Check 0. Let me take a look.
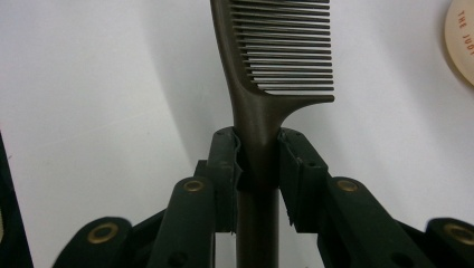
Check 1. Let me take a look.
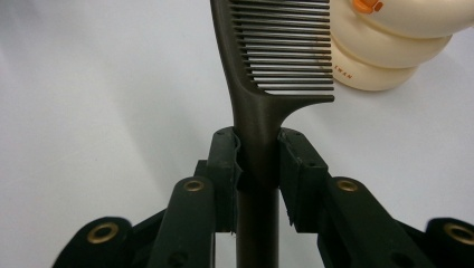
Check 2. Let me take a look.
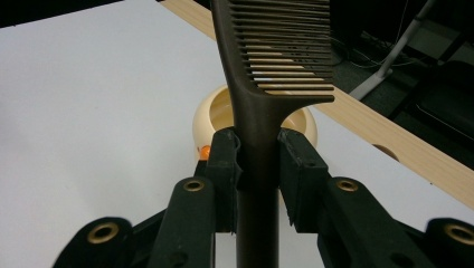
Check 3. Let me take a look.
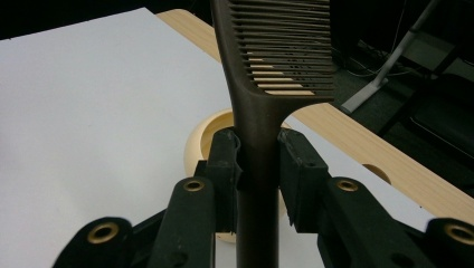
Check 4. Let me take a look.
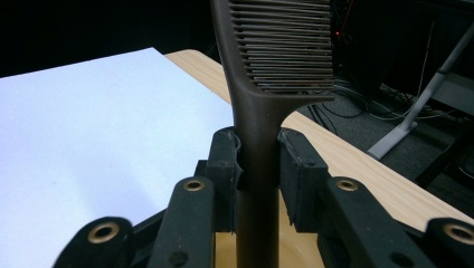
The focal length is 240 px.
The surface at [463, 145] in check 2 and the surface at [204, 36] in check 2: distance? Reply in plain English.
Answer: The estimated distance from the surface at [204, 36] in check 2 to the surface at [463, 145] in check 2 is 83.7 centimetres.
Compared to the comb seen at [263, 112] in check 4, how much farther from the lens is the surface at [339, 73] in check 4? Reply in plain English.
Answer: Relative to the comb seen at [263, 112] in check 4, the surface at [339, 73] in check 4 is further back by 170.3 centimetres.
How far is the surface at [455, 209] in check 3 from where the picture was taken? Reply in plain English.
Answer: The depth of the surface at [455, 209] in check 3 is 32.1 centimetres.
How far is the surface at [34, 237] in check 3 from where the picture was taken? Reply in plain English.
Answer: As far as I can tell, the surface at [34, 237] in check 3 is 22.4 centimetres from the camera.
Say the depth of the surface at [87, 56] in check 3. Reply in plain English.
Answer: The distance from the camera to the surface at [87, 56] in check 3 comes out to 39.7 centimetres.
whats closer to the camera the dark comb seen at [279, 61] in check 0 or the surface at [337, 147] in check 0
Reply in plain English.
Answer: When the dark comb seen at [279, 61] in check 0 and the surface at [337, 147] in check 0 are compared by distance to the camera, the closer is the dark comb seen at [279, 61] in check 0.
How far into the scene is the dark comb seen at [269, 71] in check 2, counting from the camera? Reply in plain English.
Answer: In camera coordinates, the dark comb seen at [269, 71] in check 2 has a depth of 9.2 centimetres.
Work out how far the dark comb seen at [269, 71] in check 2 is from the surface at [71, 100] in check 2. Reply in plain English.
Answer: The distance of the dark comb seen at [269, 71] in check 2 from the surface at [71, 100] in check 2 is about 31.8 centimetres.
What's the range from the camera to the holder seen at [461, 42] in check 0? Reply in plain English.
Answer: Seen from the camera, the holder seen at [461, 42] in check 0 lies at a depth of 16.1 centimetres.
